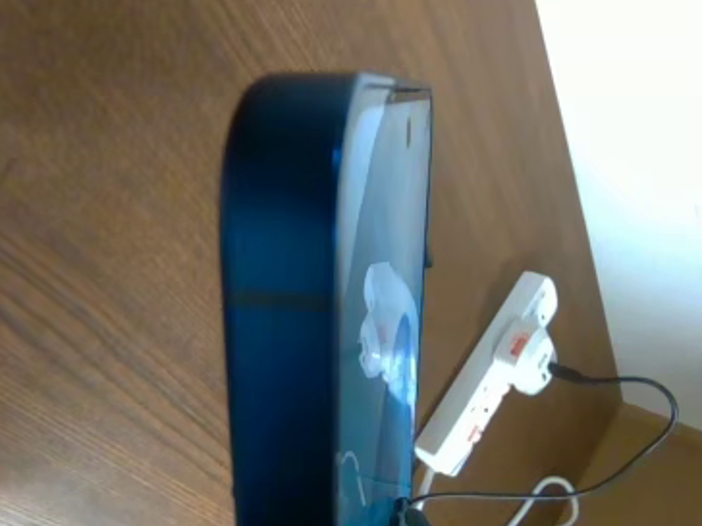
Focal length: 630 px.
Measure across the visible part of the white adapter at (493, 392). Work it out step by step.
Actual size: about 20.0 cm
Edges: (443, 470), (556, 295)
Apparent size = sqrt((556 - 443)^2 + (470 - 295)^2) = 208 px
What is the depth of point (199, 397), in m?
0.361
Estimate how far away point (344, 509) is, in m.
0.059
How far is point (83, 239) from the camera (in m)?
0.285
